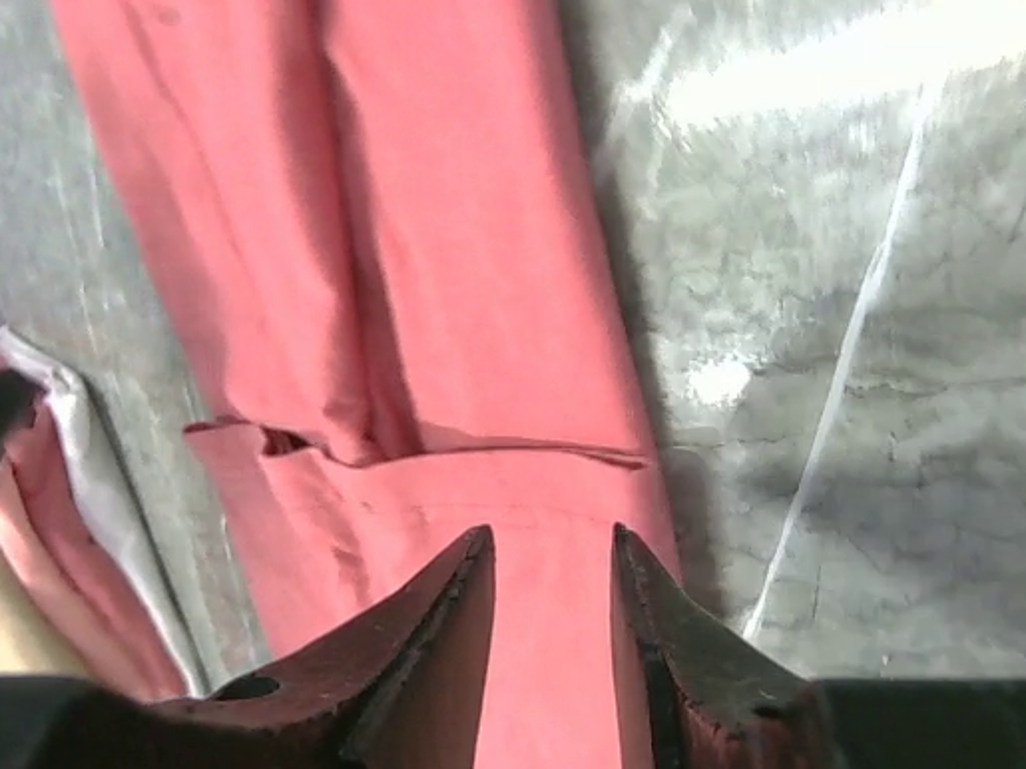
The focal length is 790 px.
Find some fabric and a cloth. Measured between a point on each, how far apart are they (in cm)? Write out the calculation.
Fabric: pixel (10, 634), depth ≈ 49.2 cm
Cloth: pixel (98, 485), depth ≈ 49.7 cm
Gap in the image plane ≈ 10.9 cm
Depth gap = 49.7 - 49.2 = 0.5 cm
Total distance = √(gap in the image plane² + depth gap²) = √(10.9² + 0.5²) = 10.9 cm
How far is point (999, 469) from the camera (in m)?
0.121
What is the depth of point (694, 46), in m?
0.131
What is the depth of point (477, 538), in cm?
13.9
